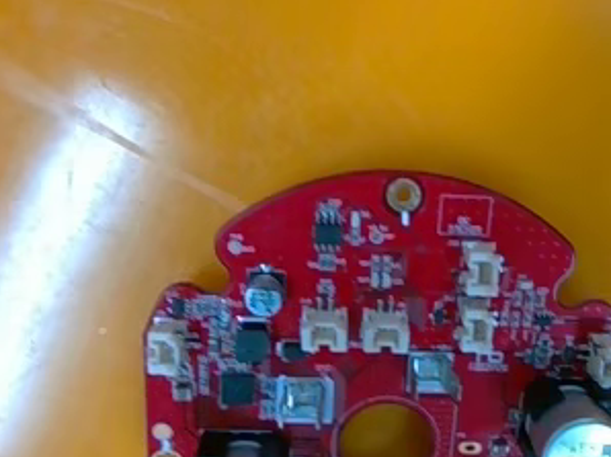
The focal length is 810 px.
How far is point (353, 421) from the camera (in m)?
0.160
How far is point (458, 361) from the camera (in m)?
0.154
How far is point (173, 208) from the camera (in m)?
0.153
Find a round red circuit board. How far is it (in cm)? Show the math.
Pixel: (456, 306)
Endpoints: (146, 383), (532, 383)
Size in pixels = 532 - 146 = 386 px
Actual size ≈ 7.3 cm
Depth = focal length · actual size / size in pixels = 810 · 7.3 / 386 = 15.3 cm
